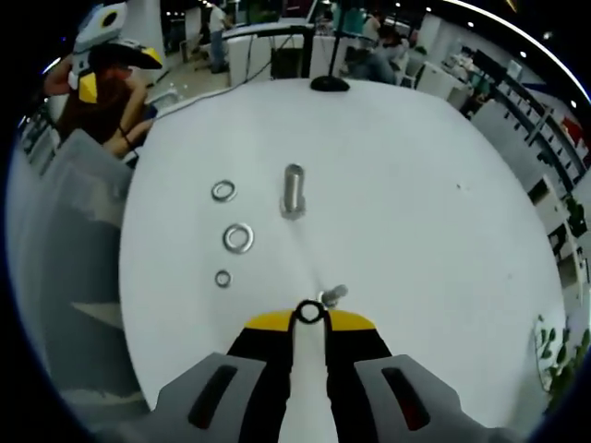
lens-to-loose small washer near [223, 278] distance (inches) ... 7.4
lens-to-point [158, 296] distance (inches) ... 6.6
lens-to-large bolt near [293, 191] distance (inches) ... 7.6
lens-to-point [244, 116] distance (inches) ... 13.2
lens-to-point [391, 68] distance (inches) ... 51.2
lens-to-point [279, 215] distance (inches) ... 9.1
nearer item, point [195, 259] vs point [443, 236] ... point [195, 259]
